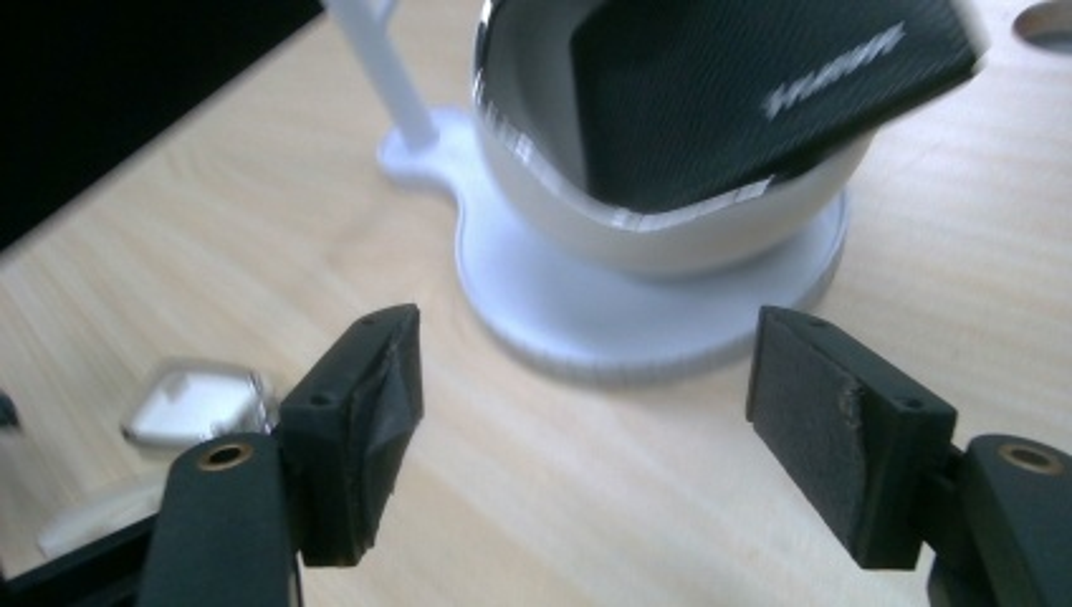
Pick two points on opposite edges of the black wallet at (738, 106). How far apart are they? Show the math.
Real size ≈ 10.3 cm
Edge pixels: (577, 106), (911, 106)
Size in pixels = 911 - 577 = 334 px
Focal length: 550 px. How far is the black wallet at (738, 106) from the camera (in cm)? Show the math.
Distance = focal length * real size / size in pixels = 550 * 10.3 / 334 = 17.0 cm
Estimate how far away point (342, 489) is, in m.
0.066
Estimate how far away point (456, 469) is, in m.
0.208
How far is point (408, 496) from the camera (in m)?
0.207
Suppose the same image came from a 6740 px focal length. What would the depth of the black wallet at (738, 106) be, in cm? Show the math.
Distance = focal length * real size / size in pixels = 6740 * 10.3 / 334 = 207.9 cm
